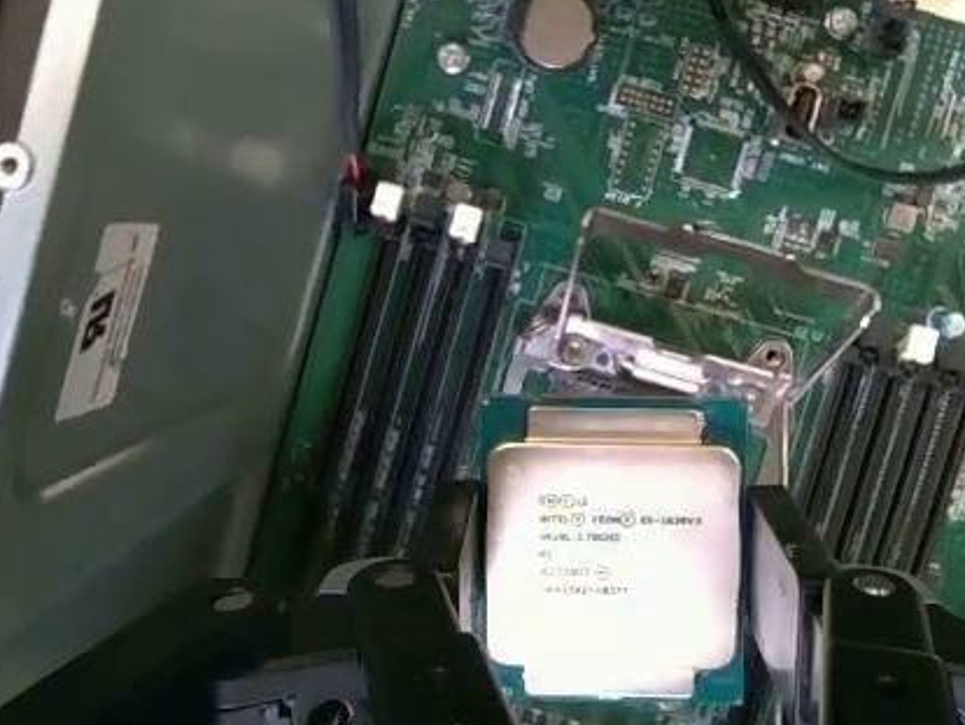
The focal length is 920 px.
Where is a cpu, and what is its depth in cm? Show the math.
Position in the image: (614, 558)
Edges: (611, 698), (615, 402)
Apparent span = √((615 − 611)² + (698 − 402)²) = 296 px
Physical span ≈ 4.4 cm
Depth = focal length × physical span / apparent span = 920 × 4.4 / 296 = 13.7 cm
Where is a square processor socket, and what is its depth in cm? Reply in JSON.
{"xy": [695, 301], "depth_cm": 24.3}
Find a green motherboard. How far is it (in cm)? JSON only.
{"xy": [770, 131], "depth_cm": 24.0}
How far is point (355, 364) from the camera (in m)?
0.244
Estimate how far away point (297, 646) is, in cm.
10.1
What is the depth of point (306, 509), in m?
0.250
